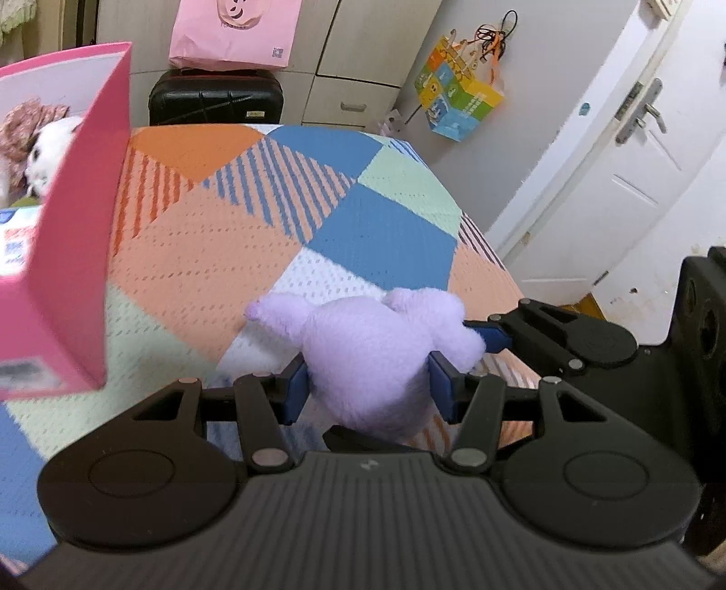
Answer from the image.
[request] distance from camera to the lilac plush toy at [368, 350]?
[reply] ~140 mm.
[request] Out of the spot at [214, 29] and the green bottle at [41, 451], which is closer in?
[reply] I don't see a green bottle.
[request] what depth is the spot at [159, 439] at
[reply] ~57 mm.
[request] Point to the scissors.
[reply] I don't see any scissors in this image.
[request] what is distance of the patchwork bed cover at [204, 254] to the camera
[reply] ~232 mm.
